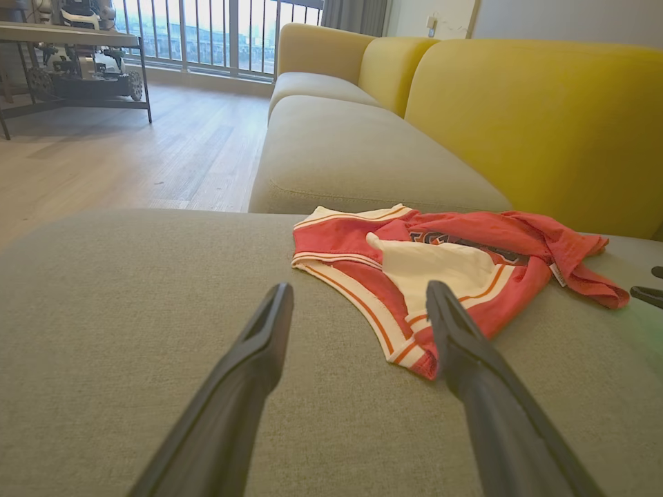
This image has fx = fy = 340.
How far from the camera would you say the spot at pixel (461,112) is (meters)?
Approx. 1.070 m
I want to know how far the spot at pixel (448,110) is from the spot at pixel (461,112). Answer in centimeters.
Approx. 9.6 cm
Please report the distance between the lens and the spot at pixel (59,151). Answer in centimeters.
Approx. 155.5 cm
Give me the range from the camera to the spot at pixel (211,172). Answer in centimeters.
Approx. 155.9 cm
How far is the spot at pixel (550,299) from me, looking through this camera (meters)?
Approx. 0.322 m
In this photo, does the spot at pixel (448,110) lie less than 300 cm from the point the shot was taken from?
Yep
